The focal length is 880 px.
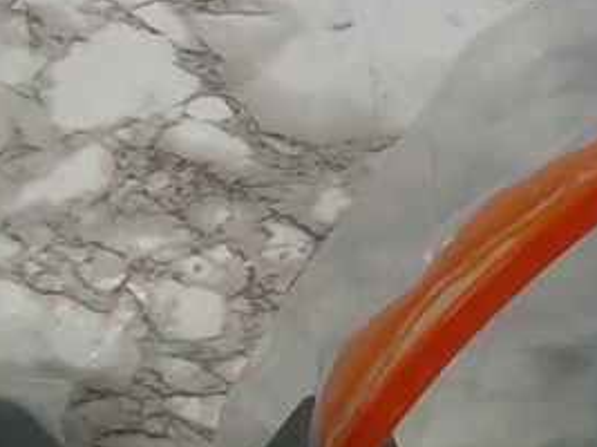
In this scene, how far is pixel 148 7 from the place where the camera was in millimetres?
365

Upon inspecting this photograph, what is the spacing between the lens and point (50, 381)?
1.040ft

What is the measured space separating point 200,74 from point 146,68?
0.070ft

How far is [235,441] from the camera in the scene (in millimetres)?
346

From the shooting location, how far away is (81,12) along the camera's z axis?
1.199 feet

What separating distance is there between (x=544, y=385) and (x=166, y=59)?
7.85 inches

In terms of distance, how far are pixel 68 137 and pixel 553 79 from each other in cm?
19.7

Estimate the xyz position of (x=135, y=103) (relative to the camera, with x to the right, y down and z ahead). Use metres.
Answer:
(-0.064, -0.047, 0.361)

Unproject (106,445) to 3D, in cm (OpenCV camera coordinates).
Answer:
(-7.6, 8.8, 34.7)

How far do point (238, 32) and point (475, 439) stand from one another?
18.9 centimetres

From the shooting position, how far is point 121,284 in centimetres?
35.3

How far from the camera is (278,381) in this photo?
0.347 m

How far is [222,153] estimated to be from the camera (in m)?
0.358

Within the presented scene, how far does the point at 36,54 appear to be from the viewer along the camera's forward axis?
36.4cm

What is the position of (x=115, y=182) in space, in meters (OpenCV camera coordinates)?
(-0.072, -0.016, 0.358)

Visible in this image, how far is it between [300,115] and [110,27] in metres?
0.083

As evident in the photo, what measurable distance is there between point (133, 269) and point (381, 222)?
100mm

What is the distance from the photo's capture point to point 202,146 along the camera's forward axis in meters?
0.359
